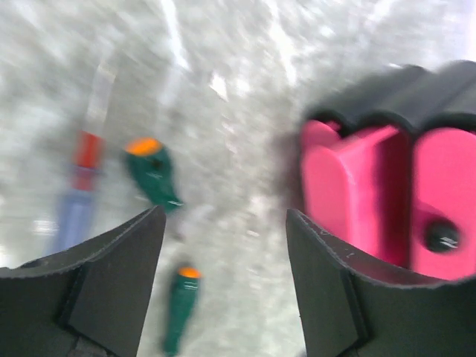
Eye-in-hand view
The along-axis distance from the fingertips to the round black knob @ [442, 237] works out to 3.3 centimetres.
The along-axis distance from the fingertips to the green-handled screwdriver @ [186, 282] works out to 1.1 centimetres.
The left/right displacement of the green-handled screwdriver @ [186, 282] relative to the tool tip is 3.9 centimetres to the left.
